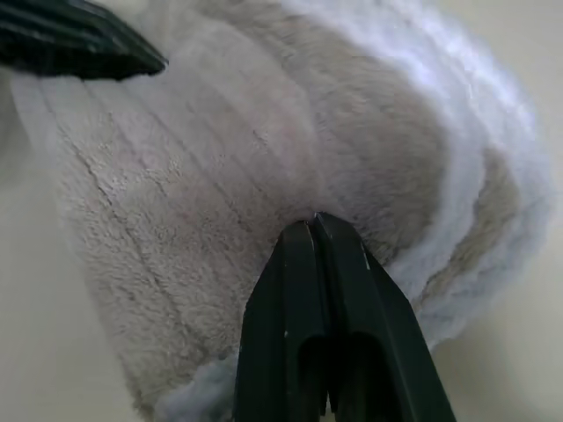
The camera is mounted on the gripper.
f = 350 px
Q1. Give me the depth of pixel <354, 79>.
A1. About 3.7 in from the camera.

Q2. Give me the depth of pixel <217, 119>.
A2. About 4.2 in from the camera.

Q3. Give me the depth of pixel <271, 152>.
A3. About 3.9 in from the camera.

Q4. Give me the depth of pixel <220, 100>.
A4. About 4.3 in from the camera.

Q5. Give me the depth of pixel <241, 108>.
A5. About 4.2 in from the camera.

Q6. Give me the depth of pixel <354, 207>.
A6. About 3.5 in from the camera.

